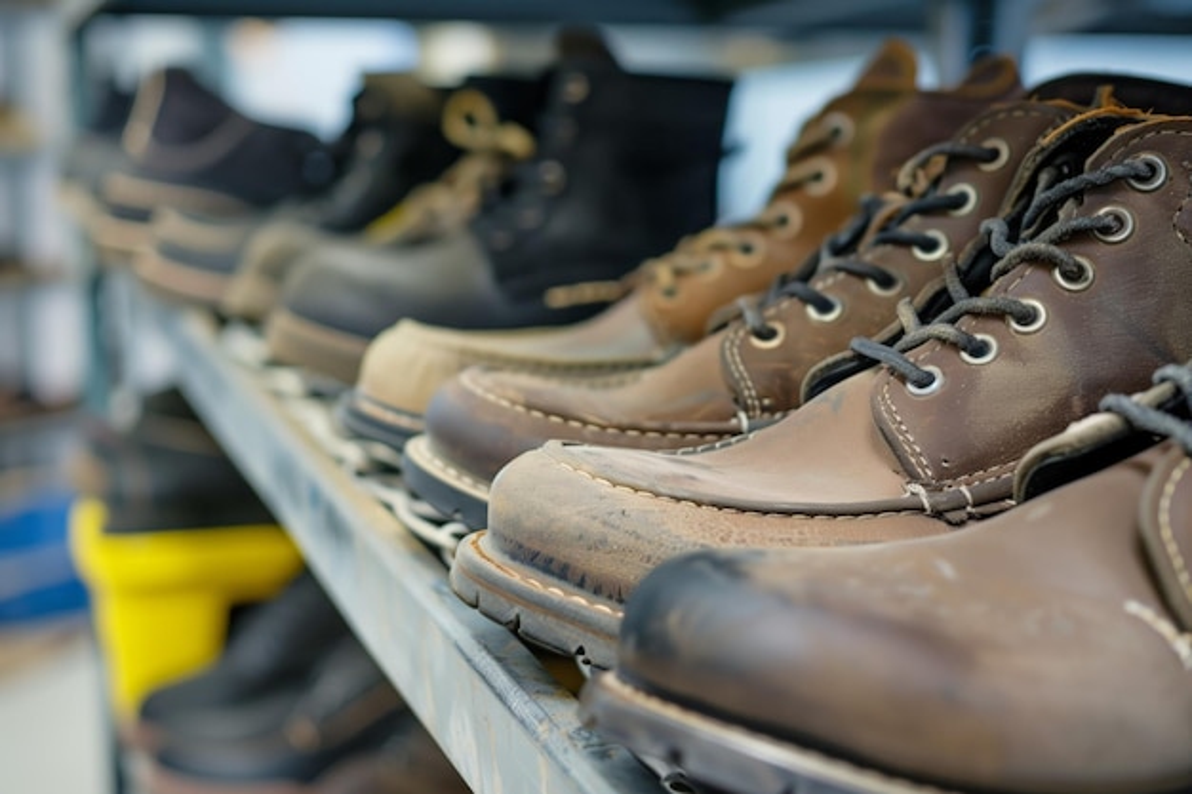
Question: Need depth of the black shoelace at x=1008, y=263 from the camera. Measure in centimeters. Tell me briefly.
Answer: It's roughly 65.9 centimeters from the lens.

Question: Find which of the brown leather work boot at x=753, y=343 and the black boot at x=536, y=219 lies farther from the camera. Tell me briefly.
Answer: That would be the black boot.

